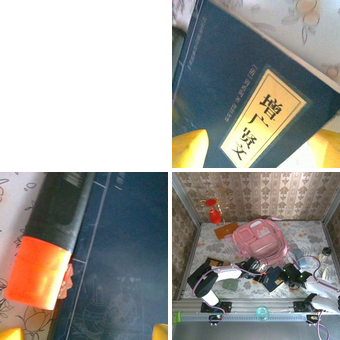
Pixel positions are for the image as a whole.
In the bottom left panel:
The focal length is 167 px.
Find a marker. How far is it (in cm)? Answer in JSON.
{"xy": [49, 243], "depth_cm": 8.3}
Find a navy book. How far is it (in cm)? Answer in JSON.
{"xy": [139, 277], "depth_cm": 12.0}
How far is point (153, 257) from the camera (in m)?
0.123
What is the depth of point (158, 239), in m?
0.123
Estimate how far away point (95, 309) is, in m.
0.108
